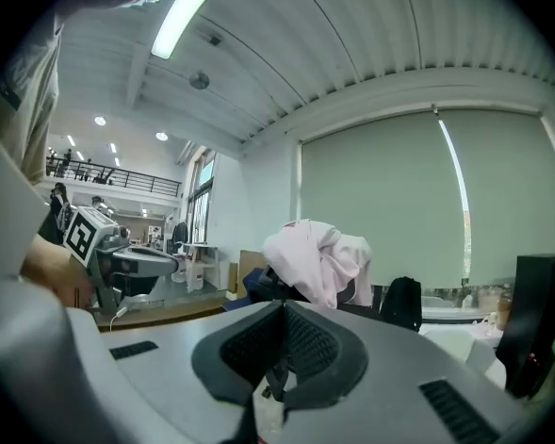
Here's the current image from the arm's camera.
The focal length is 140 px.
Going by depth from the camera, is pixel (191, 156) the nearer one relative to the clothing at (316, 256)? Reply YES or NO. NO.
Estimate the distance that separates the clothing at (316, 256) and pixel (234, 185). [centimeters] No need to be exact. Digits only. 275
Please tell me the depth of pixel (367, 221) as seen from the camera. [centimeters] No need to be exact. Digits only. 129
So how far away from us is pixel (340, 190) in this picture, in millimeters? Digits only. 1519
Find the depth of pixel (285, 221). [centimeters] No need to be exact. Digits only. 172
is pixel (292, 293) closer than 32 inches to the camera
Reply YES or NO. YES.
